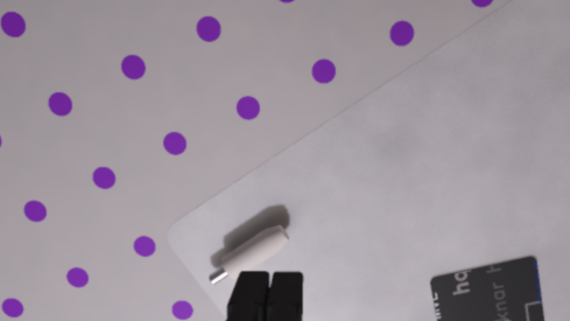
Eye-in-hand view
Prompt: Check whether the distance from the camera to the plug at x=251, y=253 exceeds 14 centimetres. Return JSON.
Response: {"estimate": true}

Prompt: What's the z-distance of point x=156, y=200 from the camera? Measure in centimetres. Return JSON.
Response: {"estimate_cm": 21.8}

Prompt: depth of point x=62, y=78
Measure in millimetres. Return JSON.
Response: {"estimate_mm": 209}

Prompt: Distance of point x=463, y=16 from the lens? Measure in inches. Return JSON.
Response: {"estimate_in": 7.7}

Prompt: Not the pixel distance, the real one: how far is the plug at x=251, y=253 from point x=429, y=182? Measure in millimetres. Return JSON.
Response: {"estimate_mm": 91}

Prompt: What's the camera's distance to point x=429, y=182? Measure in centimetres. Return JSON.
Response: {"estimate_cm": 21.1}

